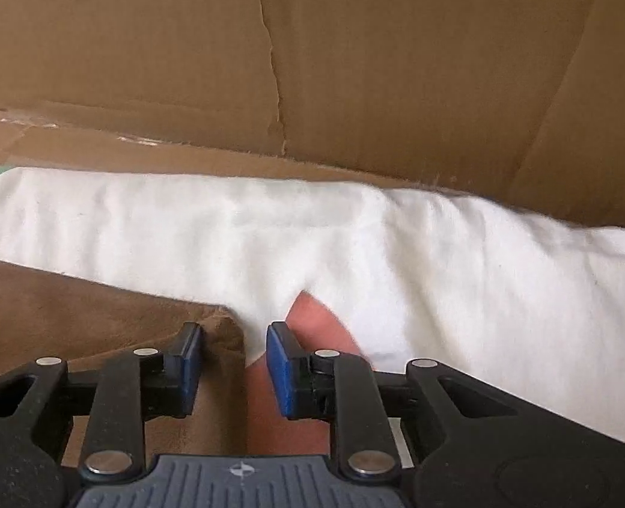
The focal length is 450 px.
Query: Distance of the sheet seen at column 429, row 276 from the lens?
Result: 168 millimeters from the camera.
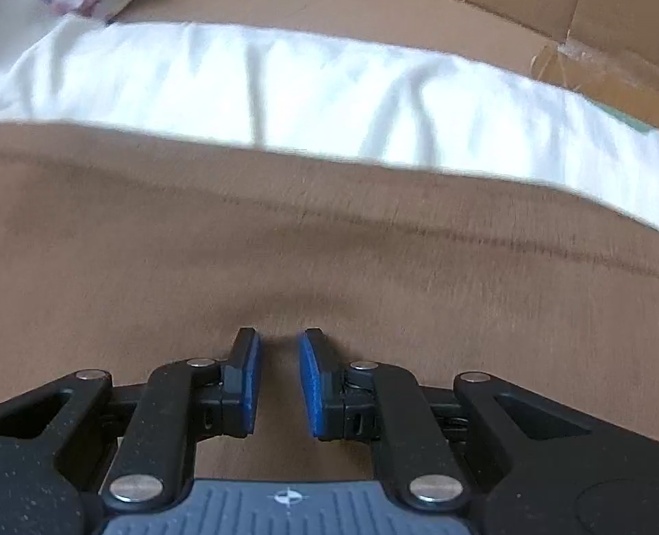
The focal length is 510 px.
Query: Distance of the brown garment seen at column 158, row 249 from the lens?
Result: 168 millimeters from the camera.
